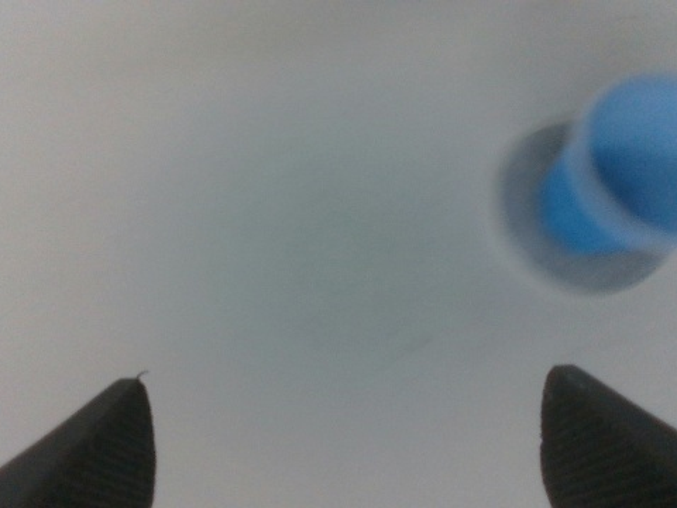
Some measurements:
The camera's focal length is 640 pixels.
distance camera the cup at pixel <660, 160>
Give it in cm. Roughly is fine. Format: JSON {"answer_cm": 28}
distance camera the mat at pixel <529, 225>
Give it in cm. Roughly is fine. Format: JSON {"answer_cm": 31}
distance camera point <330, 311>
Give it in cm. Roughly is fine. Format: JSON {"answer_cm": 30}
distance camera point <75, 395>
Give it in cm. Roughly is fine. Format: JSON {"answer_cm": 29}
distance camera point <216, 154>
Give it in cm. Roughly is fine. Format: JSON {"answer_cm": 31}
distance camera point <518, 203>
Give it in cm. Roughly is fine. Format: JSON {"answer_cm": 31}
